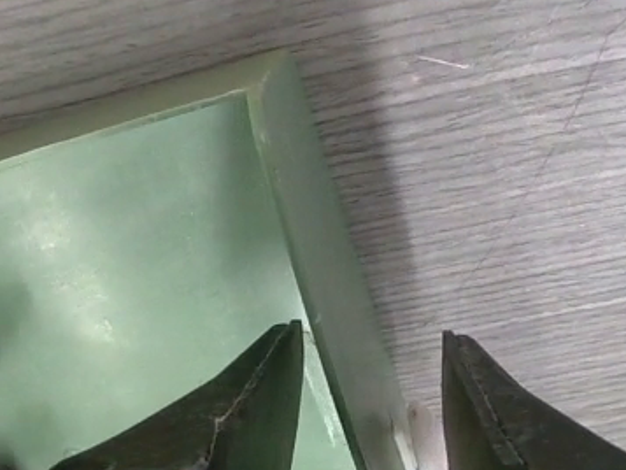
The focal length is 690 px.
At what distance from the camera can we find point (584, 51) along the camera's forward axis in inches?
6.04

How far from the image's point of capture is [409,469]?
156mm

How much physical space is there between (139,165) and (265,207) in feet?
0.102

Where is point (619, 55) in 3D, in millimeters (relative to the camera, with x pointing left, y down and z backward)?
(-71, -41, -153)

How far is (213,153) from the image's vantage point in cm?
16.6

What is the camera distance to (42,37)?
6.30 inches

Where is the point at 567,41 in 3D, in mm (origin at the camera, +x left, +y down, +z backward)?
(-58, -44, -153)

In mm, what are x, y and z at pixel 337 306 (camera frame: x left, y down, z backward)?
(-5, 14, -137)

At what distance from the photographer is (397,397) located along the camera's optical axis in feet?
0.580

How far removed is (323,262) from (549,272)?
2.83 inches

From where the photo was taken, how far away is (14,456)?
0.668 ft

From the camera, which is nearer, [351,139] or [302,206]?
[302,206]

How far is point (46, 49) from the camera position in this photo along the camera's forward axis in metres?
0.161

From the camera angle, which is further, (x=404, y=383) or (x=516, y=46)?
(x=404, y=383)

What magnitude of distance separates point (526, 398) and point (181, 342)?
11.0cm

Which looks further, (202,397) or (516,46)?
(516,46)

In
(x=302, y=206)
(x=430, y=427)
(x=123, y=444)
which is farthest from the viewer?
(x=430, y=427)

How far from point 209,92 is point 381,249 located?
0.208ft

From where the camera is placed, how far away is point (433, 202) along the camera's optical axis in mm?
169

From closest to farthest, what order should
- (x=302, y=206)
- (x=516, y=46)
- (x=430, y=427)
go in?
1. (x=302, y=206)
2. (x=516, y=46)
3. (x=430, y=427)

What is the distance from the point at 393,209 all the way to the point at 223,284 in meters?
0.048

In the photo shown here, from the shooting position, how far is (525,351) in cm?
18.4

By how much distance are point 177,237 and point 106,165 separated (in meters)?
0.024
